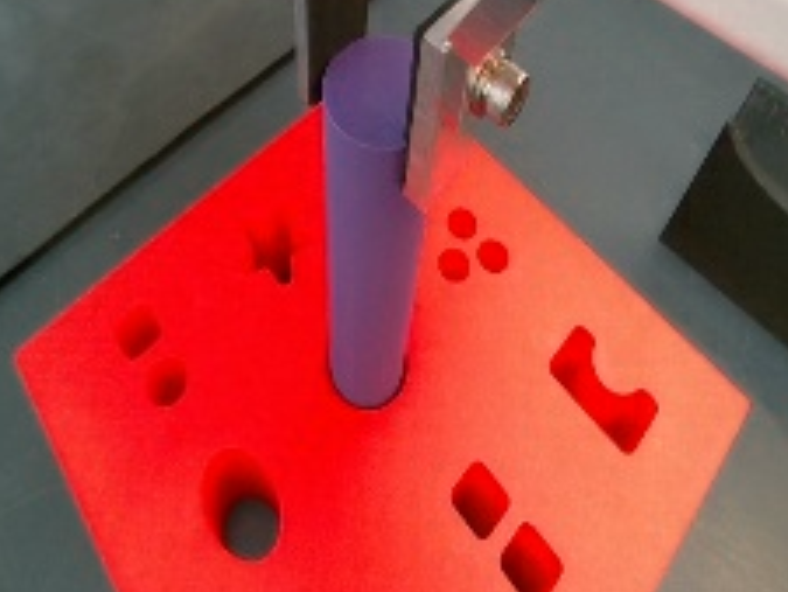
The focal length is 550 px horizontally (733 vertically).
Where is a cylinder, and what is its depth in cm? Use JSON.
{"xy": [372, 229], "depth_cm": 15.7}
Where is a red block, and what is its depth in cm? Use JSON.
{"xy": [548, 446], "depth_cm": 22.4}
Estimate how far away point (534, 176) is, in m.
0.354
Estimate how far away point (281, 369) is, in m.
0.239
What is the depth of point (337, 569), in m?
0.203
